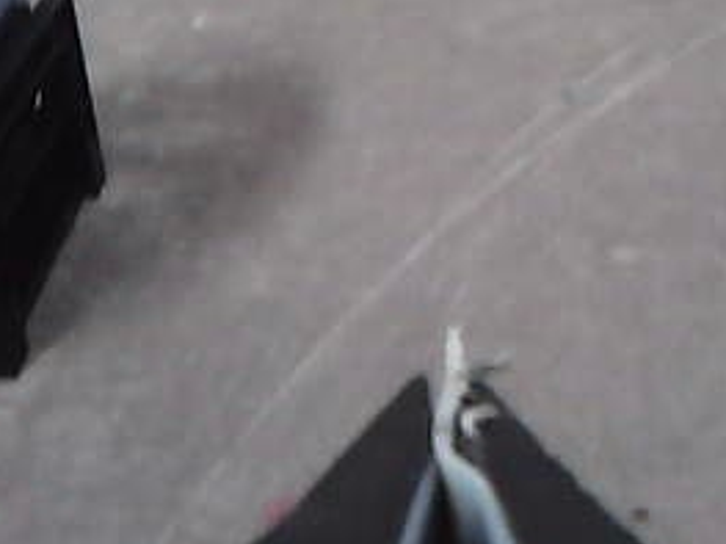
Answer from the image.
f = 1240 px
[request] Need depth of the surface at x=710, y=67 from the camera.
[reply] approx. 528 mm
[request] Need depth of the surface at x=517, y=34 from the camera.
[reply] approx. 569 mm
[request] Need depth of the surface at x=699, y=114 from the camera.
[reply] approx. 494 mm
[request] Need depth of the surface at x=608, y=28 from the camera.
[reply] approx. 568 mm
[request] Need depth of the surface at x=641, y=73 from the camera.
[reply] approx. 529 mm
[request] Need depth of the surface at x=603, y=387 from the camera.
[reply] approx. 357 mm
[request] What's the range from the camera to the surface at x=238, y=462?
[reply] approx. 341 mm
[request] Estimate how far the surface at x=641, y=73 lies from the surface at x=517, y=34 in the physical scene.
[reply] approx. 68 mm
